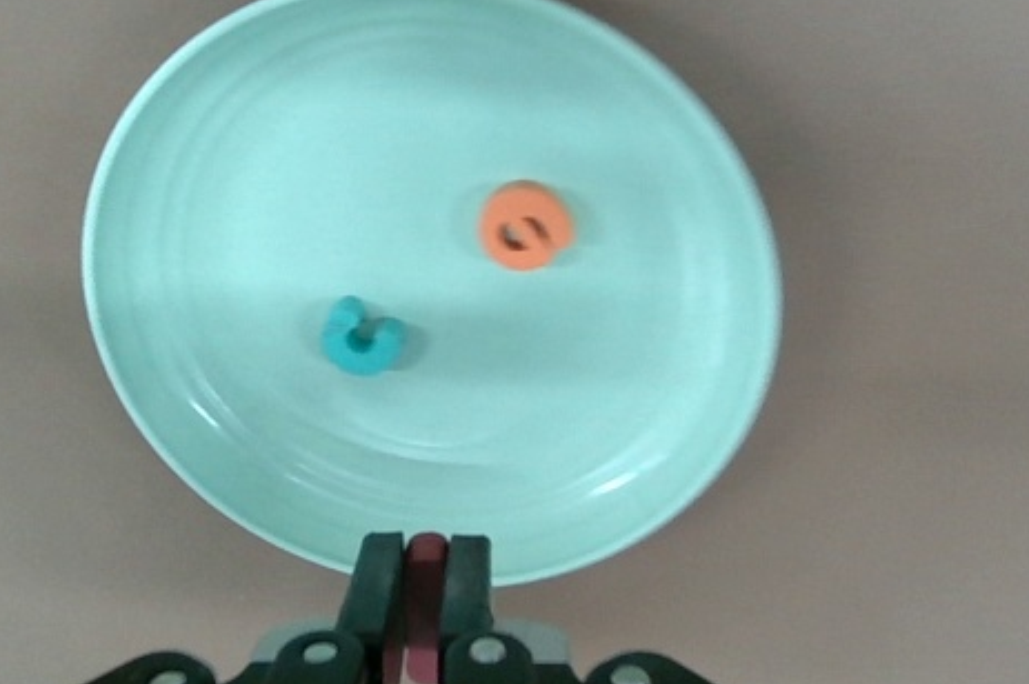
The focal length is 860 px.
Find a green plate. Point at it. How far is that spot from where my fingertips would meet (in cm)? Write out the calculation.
Where the fingertips would meet: pixel (424, 583), depth ≈ 16.4 cm
Green plate: pixel (310, 158), depth ≈ 24.8 cm
Forward = object depth − fingertip depth = 24.8 − 16.4 = 8.4 cm
Right of the fingertips ≈ -3.8 cm
Down from the fingertips ≈ -9.1 cm
Straight-line distance = √(forward² + right² + down²) = √(8.4² + (-3.8)² + (-9.1)²) = 13.0 cm
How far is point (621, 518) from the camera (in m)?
0.273
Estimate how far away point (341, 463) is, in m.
0.290
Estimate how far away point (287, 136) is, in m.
0.244
